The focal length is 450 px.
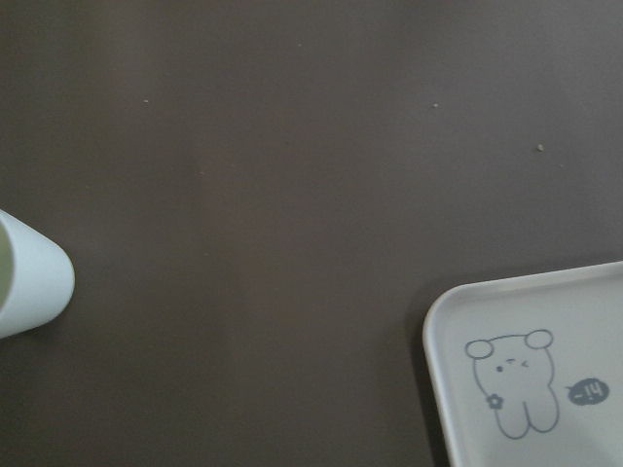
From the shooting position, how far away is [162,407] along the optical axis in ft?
0.897

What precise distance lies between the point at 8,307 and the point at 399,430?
0.732ft

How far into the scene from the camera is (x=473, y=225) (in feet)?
1.018

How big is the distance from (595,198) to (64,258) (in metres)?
0.358

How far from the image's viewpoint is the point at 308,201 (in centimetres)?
30.6

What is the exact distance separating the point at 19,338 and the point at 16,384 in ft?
0.090

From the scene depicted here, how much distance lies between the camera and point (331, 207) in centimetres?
30.6

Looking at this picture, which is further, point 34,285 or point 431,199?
point 431,199

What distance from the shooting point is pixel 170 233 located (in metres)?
0.295

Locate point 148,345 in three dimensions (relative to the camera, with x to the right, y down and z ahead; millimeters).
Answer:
(-101, 68, 280)

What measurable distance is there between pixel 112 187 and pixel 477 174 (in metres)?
0.249

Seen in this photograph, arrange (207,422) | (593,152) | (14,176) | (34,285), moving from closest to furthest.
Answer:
(34,285), (207,422), (14,176), (593,152)

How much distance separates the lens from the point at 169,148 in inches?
12.10

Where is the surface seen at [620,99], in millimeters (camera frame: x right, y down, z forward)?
(232, -103, 339)

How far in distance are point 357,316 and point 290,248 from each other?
0.062 meters

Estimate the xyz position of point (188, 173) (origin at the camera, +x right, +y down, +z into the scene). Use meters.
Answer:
(-0.083, -0.042, 0.305)

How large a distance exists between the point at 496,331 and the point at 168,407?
21.2 cm

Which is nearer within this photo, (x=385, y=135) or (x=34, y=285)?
(x=34, y=285)

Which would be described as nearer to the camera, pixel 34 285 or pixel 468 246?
pixel 34 285

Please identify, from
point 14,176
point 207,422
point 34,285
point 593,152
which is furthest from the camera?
point 593,152

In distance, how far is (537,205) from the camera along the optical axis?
31.6 cm

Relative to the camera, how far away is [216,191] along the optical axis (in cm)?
30.4

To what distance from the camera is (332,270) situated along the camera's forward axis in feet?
0.976
